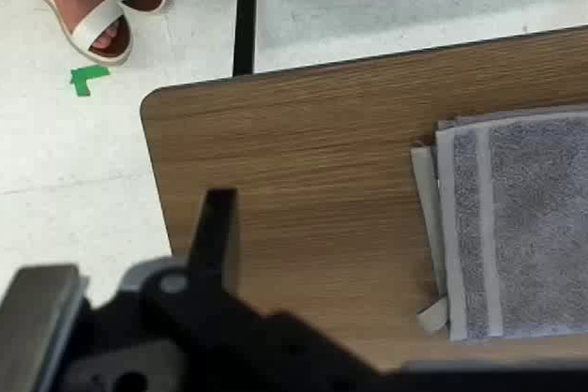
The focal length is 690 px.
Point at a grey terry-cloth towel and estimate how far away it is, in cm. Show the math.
Pixel: (530, 166)
Edge pixels: (560, 111), (574, 333)
Size in pixels = √((574 - 560)² + (333 - 111)²) = 222 px
True size ≈ 17.4 cm
Distance from the camera = focal length · true size / size in pixels = 690 · 17.4 / 222 = 54.1 cm
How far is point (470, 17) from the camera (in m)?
1.19
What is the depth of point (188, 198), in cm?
55.7
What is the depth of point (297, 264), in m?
0.56
